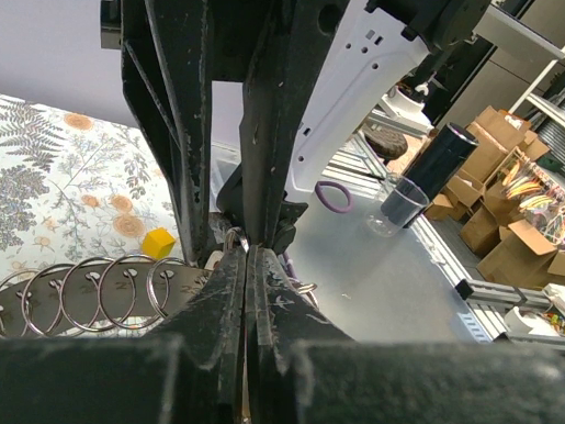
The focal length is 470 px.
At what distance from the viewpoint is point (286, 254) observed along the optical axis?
0.673 metres

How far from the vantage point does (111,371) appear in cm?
3.2

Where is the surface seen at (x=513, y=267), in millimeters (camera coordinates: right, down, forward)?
(1357, 325, 2841)

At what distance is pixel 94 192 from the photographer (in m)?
0.572

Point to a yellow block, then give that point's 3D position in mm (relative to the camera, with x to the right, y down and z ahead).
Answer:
(157, 242), at (-143, 34, 532)

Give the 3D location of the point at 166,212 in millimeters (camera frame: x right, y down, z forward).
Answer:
(-154, 1, 615)

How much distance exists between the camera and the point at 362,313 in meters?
0.658

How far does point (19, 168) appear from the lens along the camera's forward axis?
0.538 metres

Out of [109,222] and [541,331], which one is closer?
[109,222]

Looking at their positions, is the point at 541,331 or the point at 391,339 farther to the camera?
the point at 541,331

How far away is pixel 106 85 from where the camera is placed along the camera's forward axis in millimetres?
700

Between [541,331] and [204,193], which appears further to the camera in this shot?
[541,331]

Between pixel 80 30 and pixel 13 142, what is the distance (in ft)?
0.615

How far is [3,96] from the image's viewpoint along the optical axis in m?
0.625

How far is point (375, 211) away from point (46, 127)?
59.1cm

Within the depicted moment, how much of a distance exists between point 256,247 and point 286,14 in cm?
6.9

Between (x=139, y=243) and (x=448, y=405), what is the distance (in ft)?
1.787

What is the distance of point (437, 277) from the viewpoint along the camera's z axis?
2.781 ft
